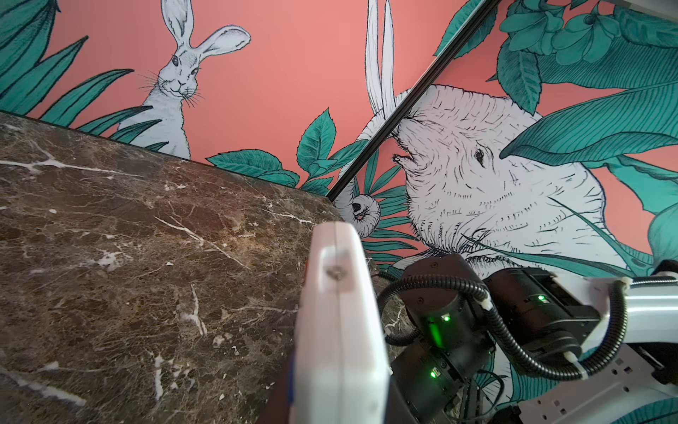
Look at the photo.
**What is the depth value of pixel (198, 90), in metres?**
0.492 m.

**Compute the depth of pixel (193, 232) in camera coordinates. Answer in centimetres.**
I'd estimate 40.2 cm.

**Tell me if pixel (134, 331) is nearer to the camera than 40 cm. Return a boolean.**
true

